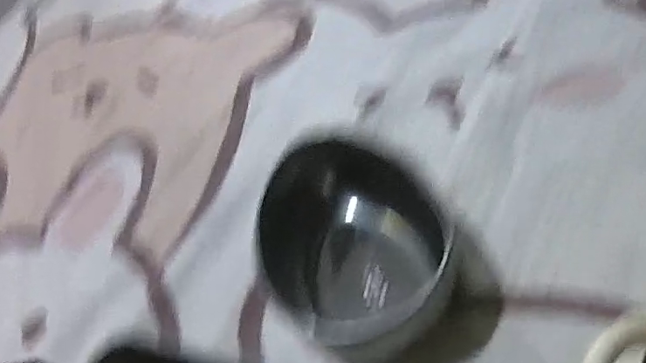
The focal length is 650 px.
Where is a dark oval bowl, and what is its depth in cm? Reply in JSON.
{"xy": [358, 250], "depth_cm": 32.1}
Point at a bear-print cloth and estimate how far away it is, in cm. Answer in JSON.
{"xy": [610, 73], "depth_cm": 35.9}
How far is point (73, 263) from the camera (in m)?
0.359
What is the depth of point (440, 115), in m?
0.365
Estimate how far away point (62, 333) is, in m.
0.329
